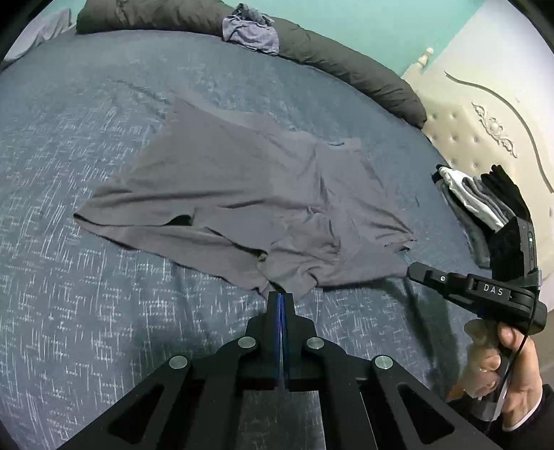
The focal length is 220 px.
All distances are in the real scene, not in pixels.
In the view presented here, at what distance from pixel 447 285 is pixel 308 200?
163 millimetres

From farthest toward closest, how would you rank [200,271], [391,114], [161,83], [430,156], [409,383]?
[391,114] → [430,156] → [161,83] → [200,271] → [409,383]

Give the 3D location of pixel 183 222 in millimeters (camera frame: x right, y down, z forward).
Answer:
(-70, -3, 156)

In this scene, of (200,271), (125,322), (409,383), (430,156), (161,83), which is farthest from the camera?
(430,156)

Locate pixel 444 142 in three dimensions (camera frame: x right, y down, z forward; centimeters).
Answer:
(87.1, -45.3, 85.6)

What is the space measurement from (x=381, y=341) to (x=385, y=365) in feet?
0.465

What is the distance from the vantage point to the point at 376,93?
82.7 cm

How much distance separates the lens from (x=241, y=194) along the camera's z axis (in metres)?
0.195

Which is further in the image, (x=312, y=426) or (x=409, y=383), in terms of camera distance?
(x=312, y=426)

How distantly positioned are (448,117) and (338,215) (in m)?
1.171

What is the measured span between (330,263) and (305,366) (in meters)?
0.132

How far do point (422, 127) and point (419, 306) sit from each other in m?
1.189

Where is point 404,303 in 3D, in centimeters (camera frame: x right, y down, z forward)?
(14.6, 8.8, 21.1)

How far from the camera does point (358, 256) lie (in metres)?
0.205

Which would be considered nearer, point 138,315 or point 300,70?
point 138,315

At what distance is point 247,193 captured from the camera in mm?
199

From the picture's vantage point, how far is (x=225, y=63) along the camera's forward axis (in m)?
0.397

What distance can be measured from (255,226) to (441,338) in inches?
11.28

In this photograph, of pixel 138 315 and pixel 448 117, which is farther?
pixel 448 117

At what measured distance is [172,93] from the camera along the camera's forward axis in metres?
0.244

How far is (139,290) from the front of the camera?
0.115m

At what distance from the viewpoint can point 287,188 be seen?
0.226m

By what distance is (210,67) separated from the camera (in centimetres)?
35.0
